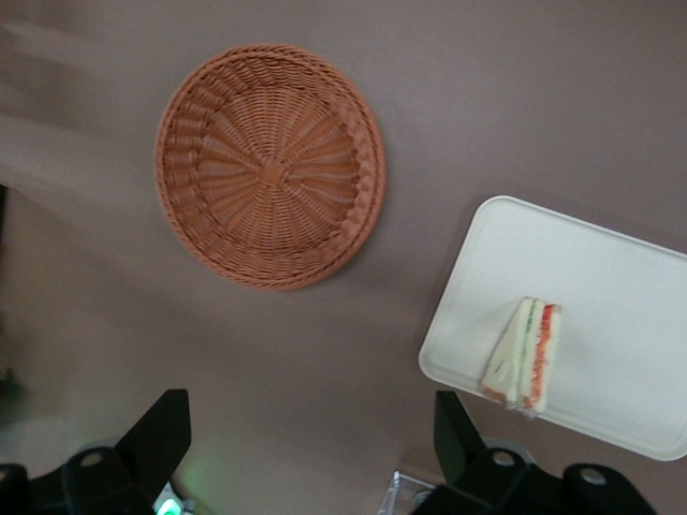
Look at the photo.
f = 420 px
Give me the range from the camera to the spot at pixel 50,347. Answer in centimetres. 67.1 centimetres
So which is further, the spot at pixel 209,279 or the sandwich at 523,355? The spot at pixel 209,279
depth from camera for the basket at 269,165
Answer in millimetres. 540 millimetres
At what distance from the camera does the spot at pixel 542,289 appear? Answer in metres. 0.541 metres
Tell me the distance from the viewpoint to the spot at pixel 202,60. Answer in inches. 21.3 inches
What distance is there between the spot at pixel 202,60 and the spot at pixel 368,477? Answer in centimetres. 64.2 centimetres
